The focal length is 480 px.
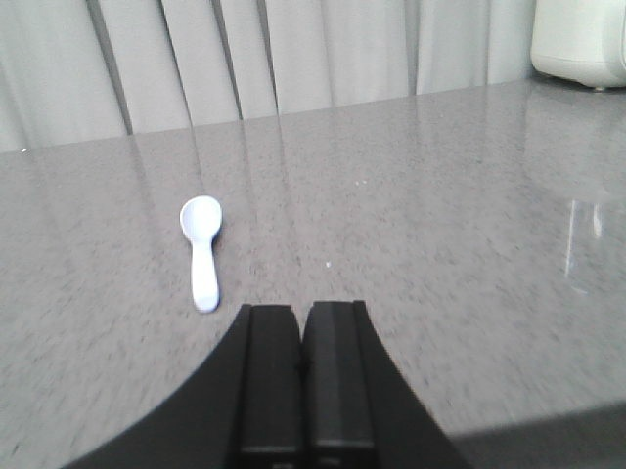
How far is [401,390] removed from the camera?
0.082 m

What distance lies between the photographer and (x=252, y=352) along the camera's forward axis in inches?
3.72

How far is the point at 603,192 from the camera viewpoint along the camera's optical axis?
0.418 metres

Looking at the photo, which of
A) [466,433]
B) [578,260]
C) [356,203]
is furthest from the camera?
[356,203]

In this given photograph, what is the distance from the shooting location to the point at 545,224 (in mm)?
382

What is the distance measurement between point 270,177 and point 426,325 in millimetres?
302

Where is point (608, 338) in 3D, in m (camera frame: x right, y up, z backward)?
(0.166, -0.067, -0.263)

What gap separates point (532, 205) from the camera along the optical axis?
41.2 cm

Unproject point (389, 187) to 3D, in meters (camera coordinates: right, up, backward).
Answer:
(0.088, 0.028, -0.483)

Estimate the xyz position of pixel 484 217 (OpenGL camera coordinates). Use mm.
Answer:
(152, -2, -402)

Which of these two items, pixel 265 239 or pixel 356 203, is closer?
pixel 265 239

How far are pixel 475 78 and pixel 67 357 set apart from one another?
2.489ft

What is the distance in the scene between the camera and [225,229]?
17.37 inches

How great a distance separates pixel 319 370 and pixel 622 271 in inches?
12.10

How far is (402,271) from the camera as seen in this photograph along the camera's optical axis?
13.56 inches

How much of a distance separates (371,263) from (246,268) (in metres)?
0.095

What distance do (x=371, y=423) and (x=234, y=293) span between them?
0.278 m

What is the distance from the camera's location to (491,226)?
38.9 cm

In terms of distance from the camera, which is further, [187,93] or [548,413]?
[187,93]

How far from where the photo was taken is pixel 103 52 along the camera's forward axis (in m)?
0.747

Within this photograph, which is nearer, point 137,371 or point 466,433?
point 466,433

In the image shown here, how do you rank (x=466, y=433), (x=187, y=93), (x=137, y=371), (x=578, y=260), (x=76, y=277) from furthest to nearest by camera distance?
1. (x=187, y=93)
2. (x=76, y=277)
3. (x=578, y=260)
4. (x=137, y=371)
5. (x=466, y=433)

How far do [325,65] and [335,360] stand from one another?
749 mm
